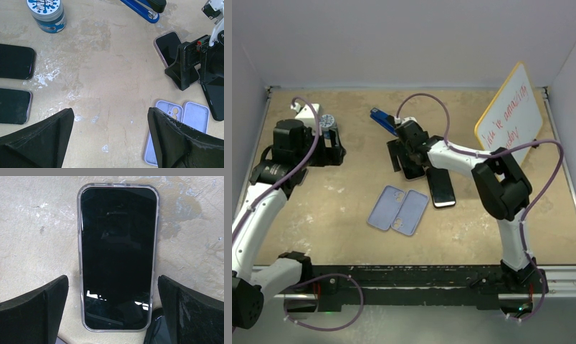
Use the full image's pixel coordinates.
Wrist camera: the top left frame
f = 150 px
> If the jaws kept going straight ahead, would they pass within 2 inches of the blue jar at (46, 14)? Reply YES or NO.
NO
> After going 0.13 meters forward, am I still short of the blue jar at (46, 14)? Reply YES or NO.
YES
